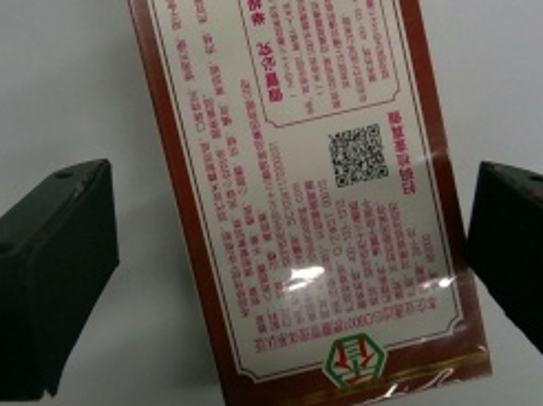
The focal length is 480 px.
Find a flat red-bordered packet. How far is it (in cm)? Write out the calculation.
Location: (299, 151)
Endpoints: (167, 167), (438, 103)
Size in pixels = √((438 - 167)² + (167 - 103)²) = 278 px
Actual size ≈ 6.0 cm
Depth = focal length × actual size / size in pixels = 480 × 6.0 / 278 = 10.4 cm
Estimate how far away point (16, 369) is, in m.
0.066
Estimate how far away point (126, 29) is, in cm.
12.4
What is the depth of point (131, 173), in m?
0.126
